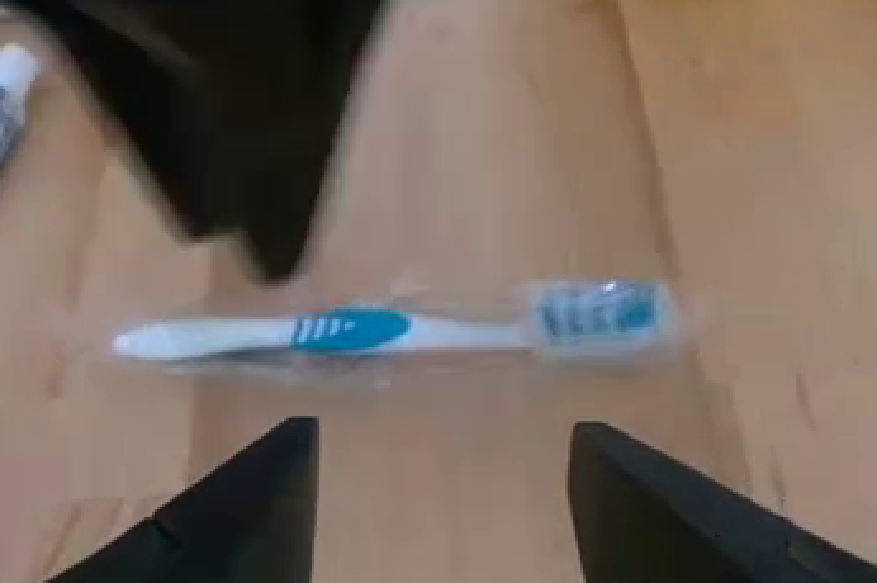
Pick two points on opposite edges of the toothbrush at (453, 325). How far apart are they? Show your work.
Actual size ≈ 16.0 cm
Opposite edges: (114, 338), (672, 317)
Size in pixels = √((672 − 114)² + (338 − 317)²) = 558 px
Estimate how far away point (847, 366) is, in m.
0.194
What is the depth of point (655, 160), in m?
0.237
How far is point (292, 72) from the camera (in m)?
0.140
